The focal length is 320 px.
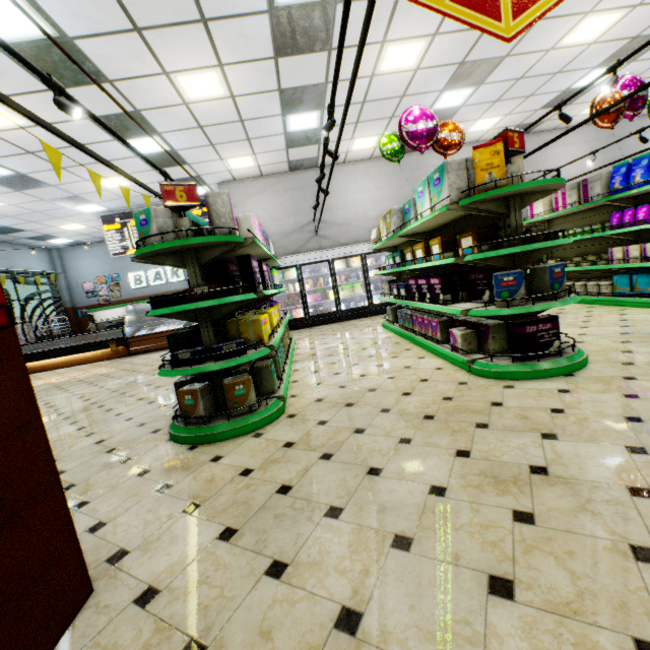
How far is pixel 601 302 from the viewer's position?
20.1 ft

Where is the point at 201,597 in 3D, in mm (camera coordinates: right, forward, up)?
(-568, 1497, -1256)

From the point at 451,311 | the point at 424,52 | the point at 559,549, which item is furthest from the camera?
the point at 424,52

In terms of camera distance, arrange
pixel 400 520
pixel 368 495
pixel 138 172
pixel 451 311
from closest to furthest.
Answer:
1. pixel 400 520
2. pixel 368 495
3. pixel 451 311
4. pixel 138 172

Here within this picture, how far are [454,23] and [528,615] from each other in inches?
285

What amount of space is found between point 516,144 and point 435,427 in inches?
116

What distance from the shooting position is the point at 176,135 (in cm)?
710

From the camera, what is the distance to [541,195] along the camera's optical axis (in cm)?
348

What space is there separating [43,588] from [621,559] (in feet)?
7.94

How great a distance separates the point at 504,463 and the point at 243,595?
5.45 feet

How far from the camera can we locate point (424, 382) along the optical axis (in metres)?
3.75

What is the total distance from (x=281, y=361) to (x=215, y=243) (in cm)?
224

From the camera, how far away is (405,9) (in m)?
4.74

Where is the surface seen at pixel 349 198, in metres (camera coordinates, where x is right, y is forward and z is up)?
(0.82, 10.74, 4.18)

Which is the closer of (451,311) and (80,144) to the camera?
(80,144)

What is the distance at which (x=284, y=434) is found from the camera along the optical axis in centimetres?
304

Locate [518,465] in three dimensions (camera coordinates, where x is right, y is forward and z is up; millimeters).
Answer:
(1206, 2025, -877)

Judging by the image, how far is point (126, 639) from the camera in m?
1.37

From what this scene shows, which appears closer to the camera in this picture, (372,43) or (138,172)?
(372,43)

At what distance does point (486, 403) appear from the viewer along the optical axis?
294 cm

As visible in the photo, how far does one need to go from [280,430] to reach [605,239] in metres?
7.40

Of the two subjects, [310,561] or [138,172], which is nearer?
[310,561]

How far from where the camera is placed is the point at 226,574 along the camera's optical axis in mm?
1601
